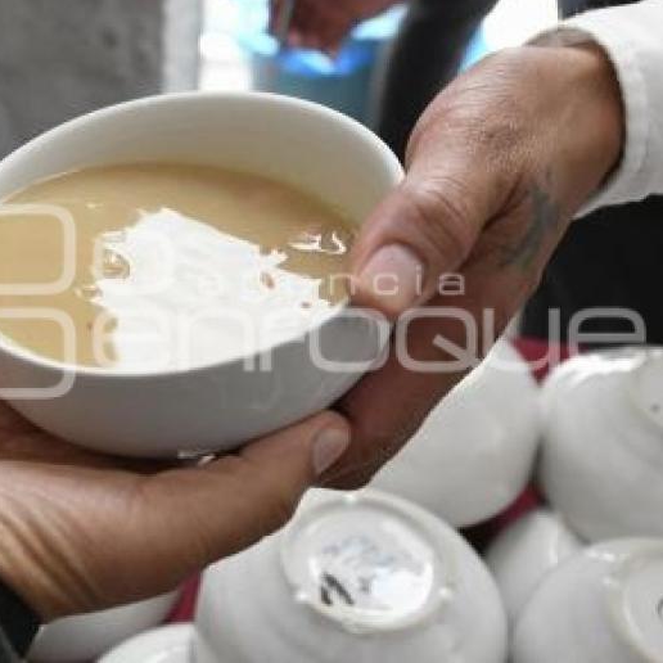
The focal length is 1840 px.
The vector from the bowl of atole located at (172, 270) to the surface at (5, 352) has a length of 7 cm.
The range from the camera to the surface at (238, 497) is 58 cm.
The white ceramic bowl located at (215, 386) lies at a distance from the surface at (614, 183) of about 26 cm.
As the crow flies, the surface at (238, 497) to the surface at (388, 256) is 9 cm.
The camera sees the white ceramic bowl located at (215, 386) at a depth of 54 cm.
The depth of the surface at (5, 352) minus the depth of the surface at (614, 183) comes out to -18 cm.
